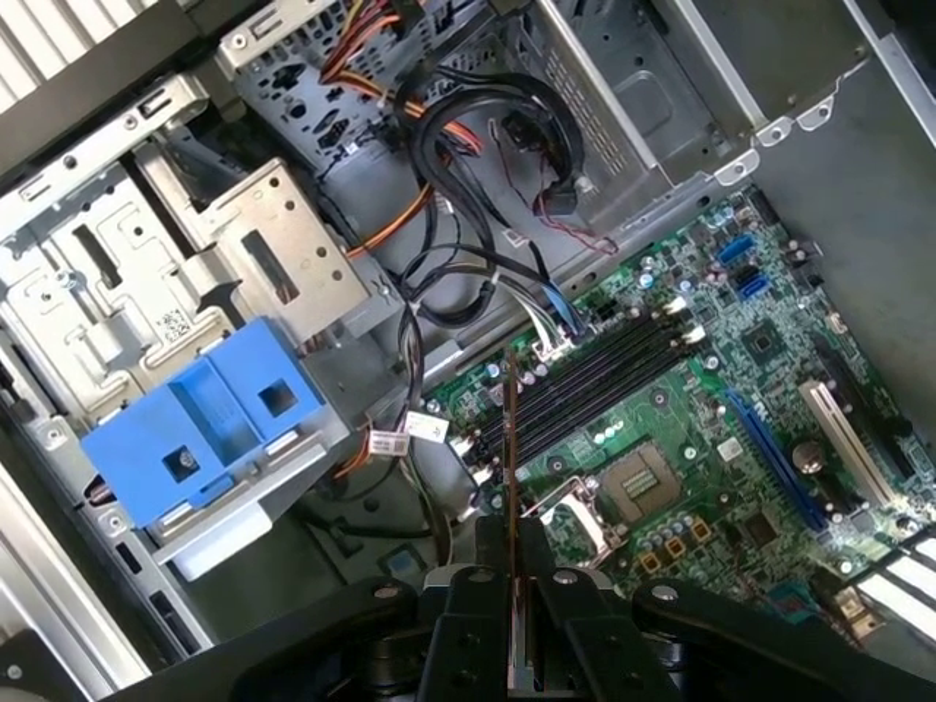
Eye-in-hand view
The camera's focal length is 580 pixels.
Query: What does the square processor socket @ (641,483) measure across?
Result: The square processor socket @ (641,483) is approximately 4.1 cm in width.
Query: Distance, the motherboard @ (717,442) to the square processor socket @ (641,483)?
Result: The distance from the motherboard @ (717,442) to the square processor socket @ (641,483) is 5.3 cm.
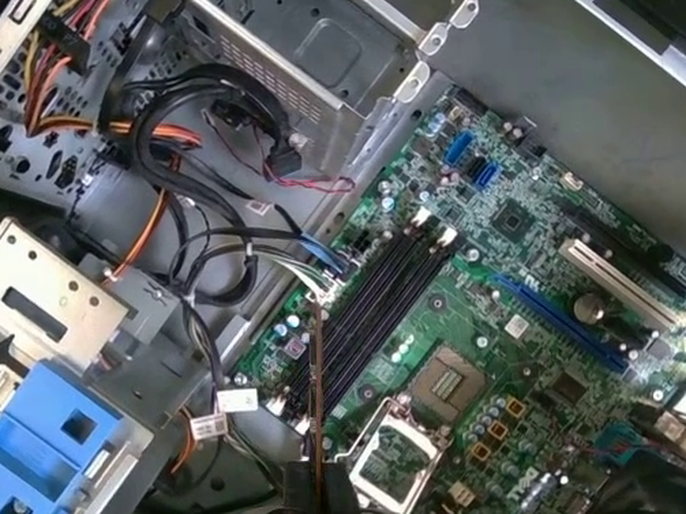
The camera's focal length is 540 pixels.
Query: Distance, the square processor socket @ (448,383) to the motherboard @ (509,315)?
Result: The distance from the square processor socket @ (448,383) to the motherboard @ (509,315) is 6.0 cm.
